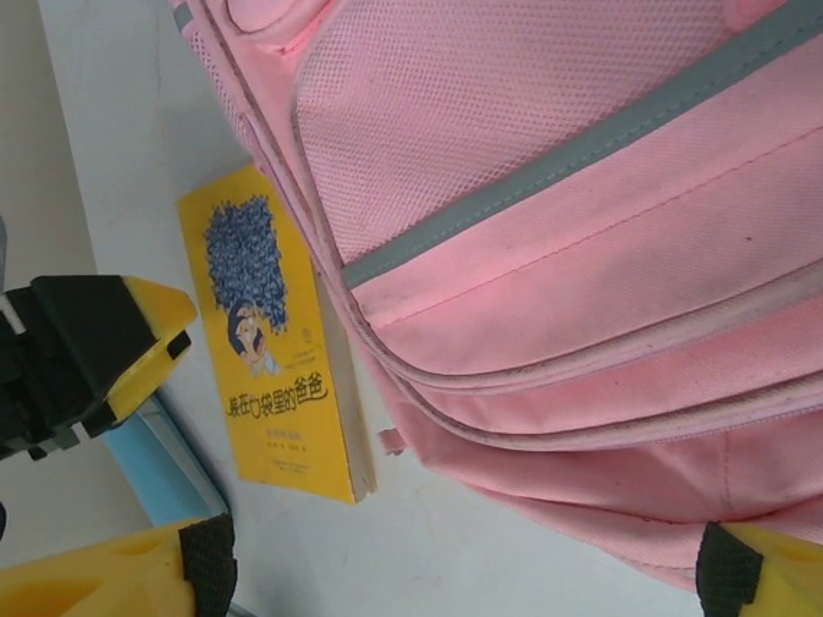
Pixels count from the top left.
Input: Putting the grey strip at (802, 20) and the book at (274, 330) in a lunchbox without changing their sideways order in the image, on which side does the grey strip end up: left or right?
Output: right
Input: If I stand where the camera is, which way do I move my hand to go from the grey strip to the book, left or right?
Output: left
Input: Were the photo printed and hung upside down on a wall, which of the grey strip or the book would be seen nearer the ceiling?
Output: the book
